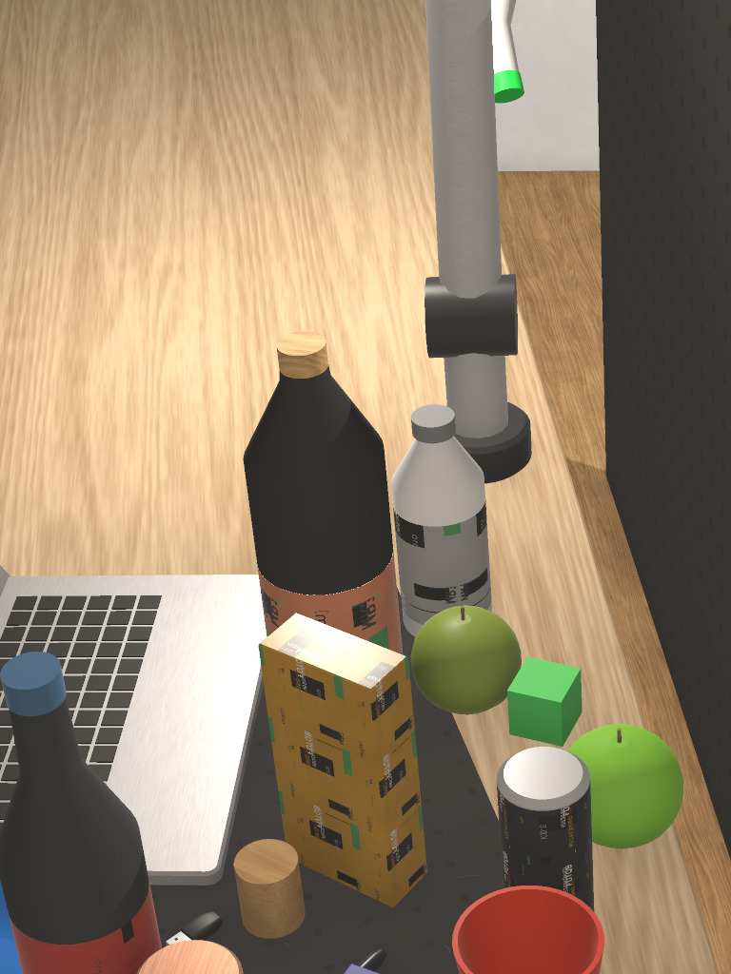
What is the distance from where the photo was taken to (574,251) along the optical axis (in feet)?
13.068

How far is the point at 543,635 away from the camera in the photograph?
5.018 ft

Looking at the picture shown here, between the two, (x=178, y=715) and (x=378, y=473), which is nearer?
(x=378, y=473)

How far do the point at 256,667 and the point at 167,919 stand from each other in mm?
236

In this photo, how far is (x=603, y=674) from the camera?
4.878 ft

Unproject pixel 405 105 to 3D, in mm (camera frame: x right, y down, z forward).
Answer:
(45, -421, 2339)

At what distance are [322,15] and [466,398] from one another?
41.31 inches

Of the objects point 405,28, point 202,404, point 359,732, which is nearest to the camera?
point 359,732

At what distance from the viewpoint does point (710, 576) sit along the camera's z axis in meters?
2.534

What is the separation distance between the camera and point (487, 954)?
119.2 cm

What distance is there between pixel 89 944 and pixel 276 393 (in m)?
0.362

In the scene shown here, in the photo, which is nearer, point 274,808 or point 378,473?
point 378,473

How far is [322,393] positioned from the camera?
1.280 meters

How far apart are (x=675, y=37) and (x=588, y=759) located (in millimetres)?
1276

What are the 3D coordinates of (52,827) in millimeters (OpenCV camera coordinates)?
(-158, 172, 1072)

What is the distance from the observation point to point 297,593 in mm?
1329

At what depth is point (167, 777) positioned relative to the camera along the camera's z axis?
55.55 inches
